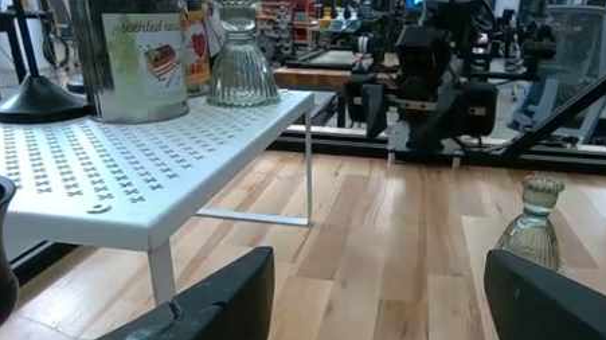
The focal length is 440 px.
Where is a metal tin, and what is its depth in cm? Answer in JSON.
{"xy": [128, 23], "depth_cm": 32.1}
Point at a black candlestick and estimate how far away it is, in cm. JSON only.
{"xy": [40, 104], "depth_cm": 34.8}
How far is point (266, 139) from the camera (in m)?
0.319
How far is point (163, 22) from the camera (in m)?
0.337
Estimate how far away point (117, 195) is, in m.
0.214
